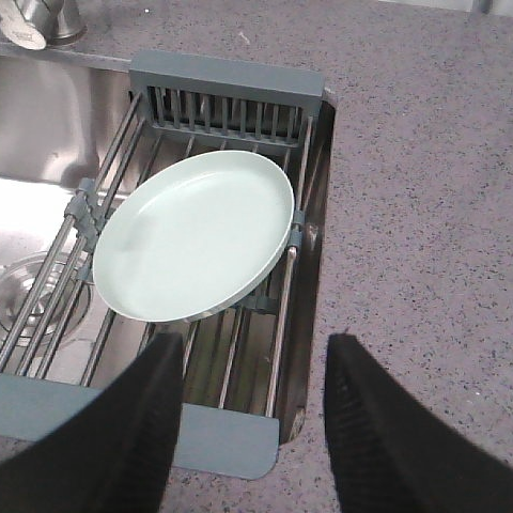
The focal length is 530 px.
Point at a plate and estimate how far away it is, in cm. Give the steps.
Position in the image: (196, 236)
Opposite edges: (105, 303), (286, 174)
Apparent size = sqrt((286 - 105)^2 + (303 - 174)^2) = 222 px
True size ≈ 17.9 cm
Distance = focal length * true size / apparent size = 530 * 17.9 / 222 = 42.7 cm
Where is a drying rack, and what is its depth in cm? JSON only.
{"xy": [221, 96], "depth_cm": 53.2}
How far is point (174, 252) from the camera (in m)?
0.458
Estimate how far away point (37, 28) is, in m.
0.486
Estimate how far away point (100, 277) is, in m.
0.447
